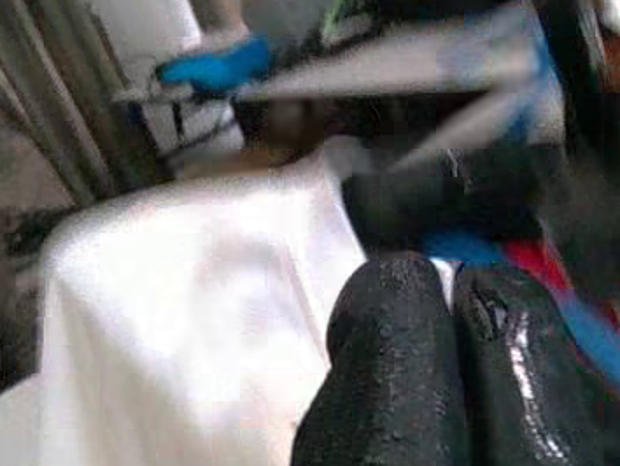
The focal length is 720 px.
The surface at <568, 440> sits 6 centimeters from the camera.
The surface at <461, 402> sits 7 centimeters from the camera.
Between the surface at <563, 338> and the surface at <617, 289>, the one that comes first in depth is the surface at <563, 338>.
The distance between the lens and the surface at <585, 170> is 16 centimeters.
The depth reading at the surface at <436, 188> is 20 centimeters.
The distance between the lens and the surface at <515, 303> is 7 centimeters.
